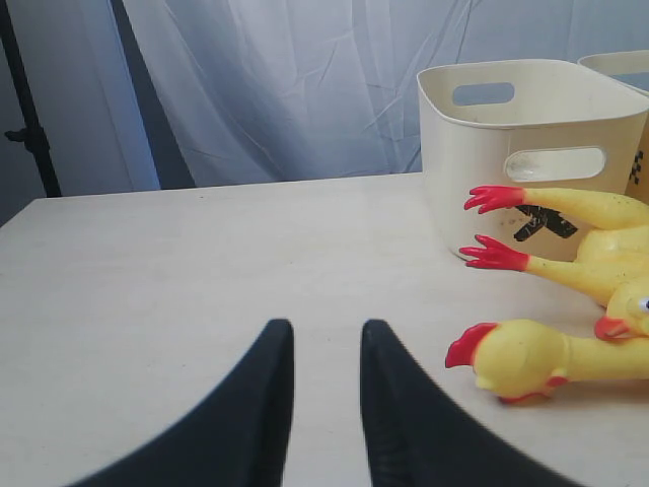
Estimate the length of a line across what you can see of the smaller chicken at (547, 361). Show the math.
Physical size ≈ 4.6 cm
Edges: (547, 327), (547, 396)
Size in pixels = 396 − 327 = 69 px
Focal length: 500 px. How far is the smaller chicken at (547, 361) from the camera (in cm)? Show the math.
Distance = focal length × physical size / size in pixels = 500 × 4.6 / 69 = 33.3 cm
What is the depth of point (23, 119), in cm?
77.1
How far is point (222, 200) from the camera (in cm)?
66.6
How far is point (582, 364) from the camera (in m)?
0.316
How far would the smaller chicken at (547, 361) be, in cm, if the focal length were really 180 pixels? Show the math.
Distance = focal length × physical size / size in pixels = 180 × 4.6 / 69 = 12.0 cm
